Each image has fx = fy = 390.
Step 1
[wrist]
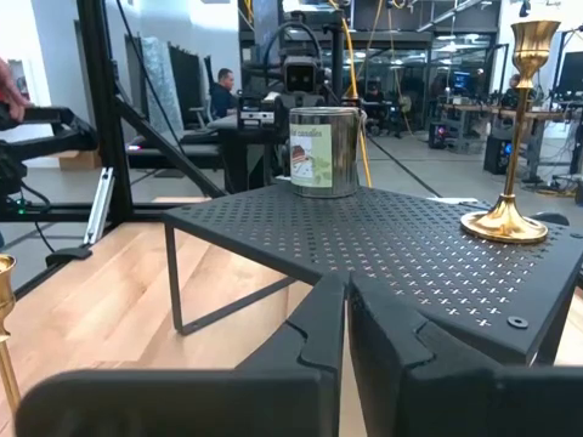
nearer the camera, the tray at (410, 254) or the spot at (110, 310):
the tray at (410, 254)
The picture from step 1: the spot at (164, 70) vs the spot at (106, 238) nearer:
the spot at (106, 238)
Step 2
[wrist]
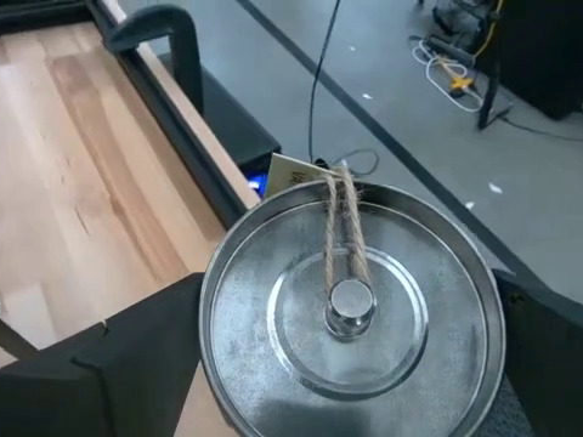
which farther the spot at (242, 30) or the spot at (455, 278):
the spot at (242, 30)
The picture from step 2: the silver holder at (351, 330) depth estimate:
99 millimeters
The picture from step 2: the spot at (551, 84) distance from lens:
1845 millimeters
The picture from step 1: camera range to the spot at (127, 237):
709 millimeters
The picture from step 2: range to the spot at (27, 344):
177 millimeters
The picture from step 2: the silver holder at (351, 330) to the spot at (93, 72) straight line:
439 millimeters
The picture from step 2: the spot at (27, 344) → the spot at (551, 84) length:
2275 millimeters
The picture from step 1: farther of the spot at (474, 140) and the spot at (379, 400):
the spot at (474, 140)
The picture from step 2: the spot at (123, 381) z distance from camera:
65 millimeters
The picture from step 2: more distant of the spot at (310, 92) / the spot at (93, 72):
the spot at (310, 92)
